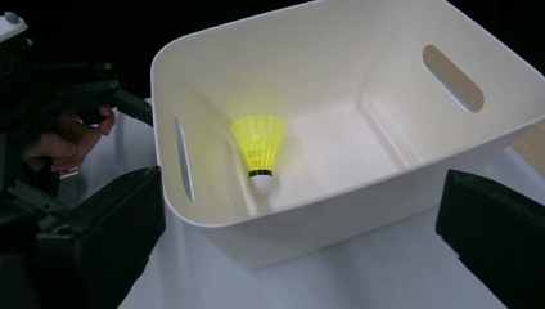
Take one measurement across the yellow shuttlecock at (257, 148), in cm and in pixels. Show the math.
True span ≈ 8.4 cm
Endpoints: (257, 115), (257, 192)
Apparent span = 192 − 115 = 77 px
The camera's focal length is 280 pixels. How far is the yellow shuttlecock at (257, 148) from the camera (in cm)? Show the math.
Distance = focal length × true span ÷ apparent span = 280 × 8.4 ÷ 77 = 30.5 cm
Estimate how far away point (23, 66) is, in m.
0.21
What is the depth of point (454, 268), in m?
0.26
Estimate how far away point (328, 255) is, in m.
0.27
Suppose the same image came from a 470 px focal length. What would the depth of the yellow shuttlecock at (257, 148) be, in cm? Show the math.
Distance = focal length × true span ÷ apparent span = 470 × 8.4 ÷ 77 = 51.3 cm
